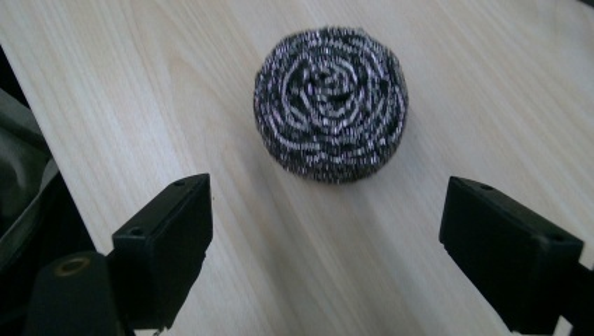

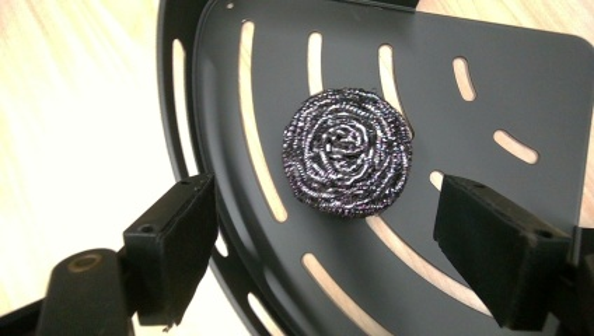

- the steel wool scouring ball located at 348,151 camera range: 13 centimetres.
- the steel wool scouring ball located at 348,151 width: 6 centimetres.
